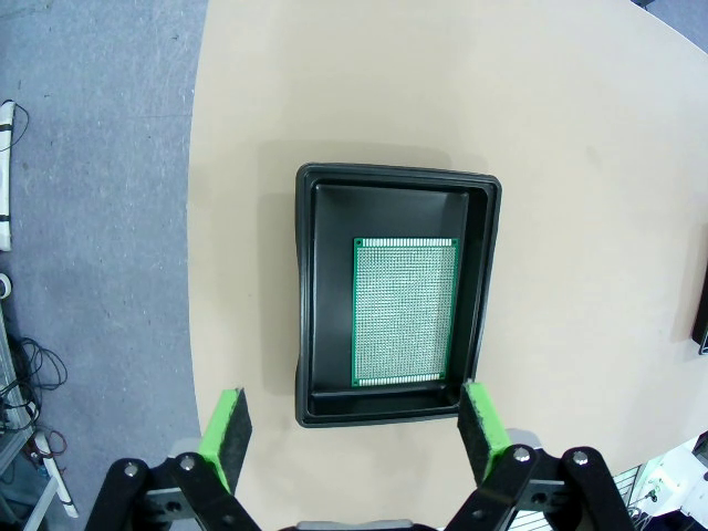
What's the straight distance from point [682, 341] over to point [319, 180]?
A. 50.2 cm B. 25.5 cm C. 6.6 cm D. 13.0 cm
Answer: A. 50.2 cm
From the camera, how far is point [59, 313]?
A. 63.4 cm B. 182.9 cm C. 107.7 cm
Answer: C. 107.7 cm
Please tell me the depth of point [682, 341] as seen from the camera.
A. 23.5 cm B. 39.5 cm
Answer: B. 39.5 cm
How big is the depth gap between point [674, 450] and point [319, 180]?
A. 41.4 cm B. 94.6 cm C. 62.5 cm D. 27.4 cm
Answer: A. 41.4 cm
